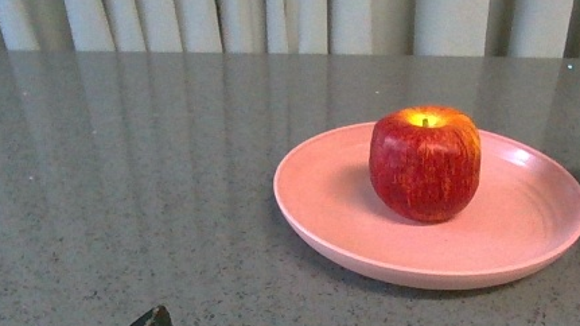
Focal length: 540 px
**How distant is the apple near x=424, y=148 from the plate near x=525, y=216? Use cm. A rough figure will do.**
9 cm

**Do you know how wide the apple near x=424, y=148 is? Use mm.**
66 mm

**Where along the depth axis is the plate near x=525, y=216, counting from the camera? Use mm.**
348 mm

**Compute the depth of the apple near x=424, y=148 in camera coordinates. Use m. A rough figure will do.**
0.31 m

